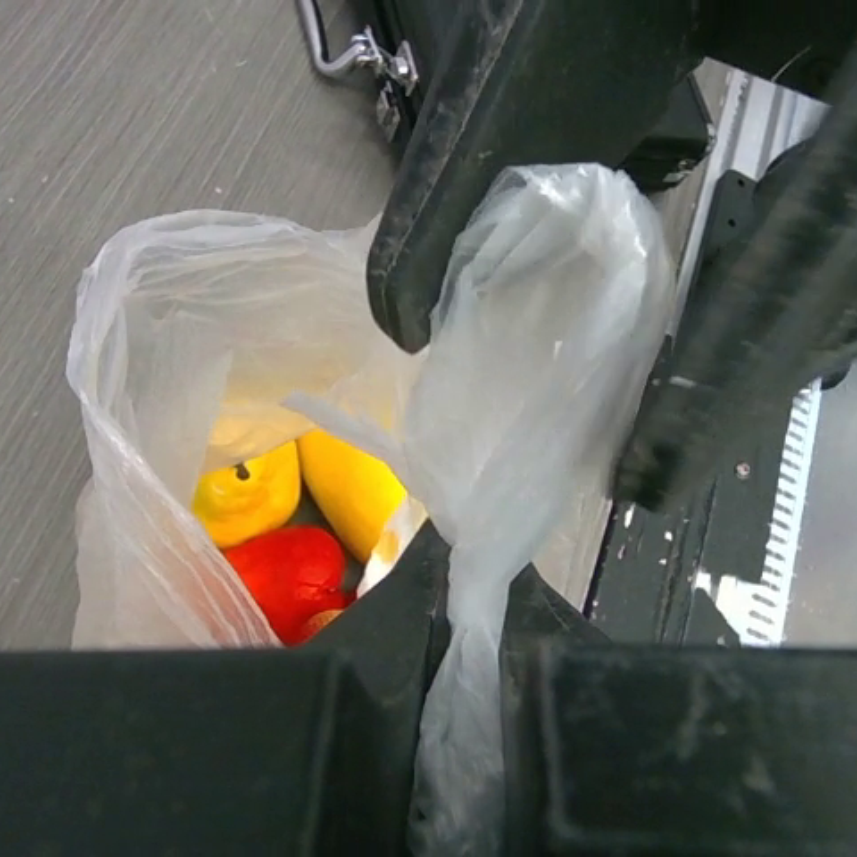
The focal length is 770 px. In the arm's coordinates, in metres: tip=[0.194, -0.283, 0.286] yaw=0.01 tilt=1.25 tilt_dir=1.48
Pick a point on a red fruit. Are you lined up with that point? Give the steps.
Red fruit: pixel (290, 561)
Where the gripper would land if it went straight down: (315, 647)
Error right in the picture ≈ -0.018 m
Error up in the picture ≈ 0.036 m
Picture right, in the arm's axes = (cos(yaw), sin(yaw)) = (cos(0.01), sin(0.01)) = (1.000, 0.010)
Picture up, in the arm's axes = (-sin(yaw), cos(yaw)) = (-0.010, 1.000)
Move = error right * picture right + error up * picture up = -0.018 * (1.000, 0.010) + 0.036 * (-0.010, 1.000) = (-0.018, 0.036) m
Goal = tip + move = (0.194, -0.283) + (-0.018, 0.036) = (0.176, -0.247) m
Length of the move = sqrt((-0.018)^2 + 0.036^2) = 0.040 m
Lined up (within 0.02 m)? 0.040 >= 0.02, so no
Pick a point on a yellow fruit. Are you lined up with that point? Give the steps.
Yellow fruit: pixel (357, 491)
Where the gripper would land if it went straight down: (315, 647)
Error right in the picture ≈ 0.011 m
Error up in the picture ≈ 0.070 m
Picture right, in the arm's axes = (cos(yaw), sin(yaw)) = (cos(0.01), sin(0.01)) = (1.000, 0.010)
Picture up, in the arm's axes = (-sin(yaw), cos(yaw)) = (-0.010, 1.000)
Move = error right * picture right + error up * picture up = 0.011 * (1.000, 0.010) + 0.070 * (-0.010, 1.000) = (0.010, 0.070) m
Goal = tip + move = (0.194, -0.283) + (0.010, 0.070) = (0.204, -0.213) m
Length of the move = sqrt(0.010^2 + 0.070^2) = 0.071 m
Lined up (within 0.02 m)? 0.071 >= 0.02, so no
